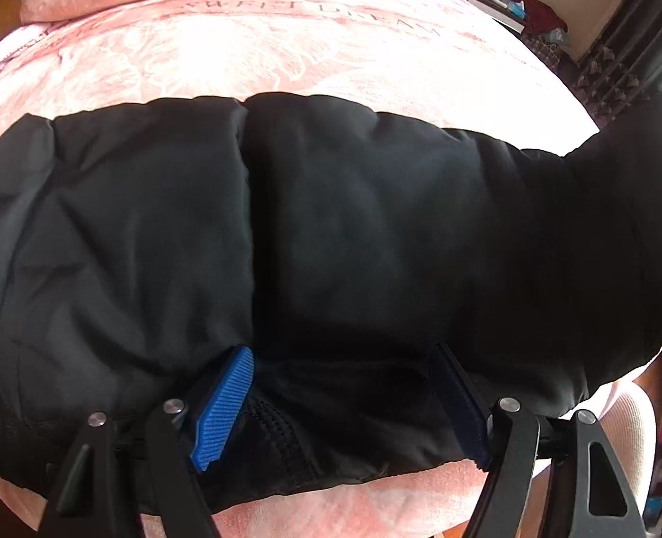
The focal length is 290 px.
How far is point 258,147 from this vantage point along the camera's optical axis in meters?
0.102

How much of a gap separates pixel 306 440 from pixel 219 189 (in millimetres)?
93

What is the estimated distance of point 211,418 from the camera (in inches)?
2.66

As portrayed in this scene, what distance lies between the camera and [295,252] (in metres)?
0.097

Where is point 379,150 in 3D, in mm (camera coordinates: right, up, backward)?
(20, 49, -112)

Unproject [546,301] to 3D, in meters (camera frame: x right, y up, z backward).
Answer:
(0.103, -0.016, -0.110)

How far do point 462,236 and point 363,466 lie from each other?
0.101 meters

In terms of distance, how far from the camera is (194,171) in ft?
0.302

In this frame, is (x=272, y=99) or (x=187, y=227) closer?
(x=187, y=227)

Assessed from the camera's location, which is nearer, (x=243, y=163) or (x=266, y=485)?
(x=266, y=485)

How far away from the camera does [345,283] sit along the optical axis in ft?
0.328

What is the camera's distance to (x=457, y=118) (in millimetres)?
202

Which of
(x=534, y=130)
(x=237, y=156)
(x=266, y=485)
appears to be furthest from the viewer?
(x=534, y=130)

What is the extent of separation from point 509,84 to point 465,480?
428mm

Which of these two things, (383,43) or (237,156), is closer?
(237,156)

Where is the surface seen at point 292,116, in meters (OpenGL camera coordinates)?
(-0.016, 0.063, -0.107)

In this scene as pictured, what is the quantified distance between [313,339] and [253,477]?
56 mm

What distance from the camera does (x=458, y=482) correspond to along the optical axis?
3.59 inches

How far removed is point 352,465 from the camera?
8.7cm

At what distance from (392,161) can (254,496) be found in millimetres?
142

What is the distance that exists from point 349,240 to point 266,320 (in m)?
0.041

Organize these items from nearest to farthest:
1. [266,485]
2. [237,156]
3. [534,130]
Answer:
[266,485] < [237,156] < [534,130]

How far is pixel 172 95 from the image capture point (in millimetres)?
158
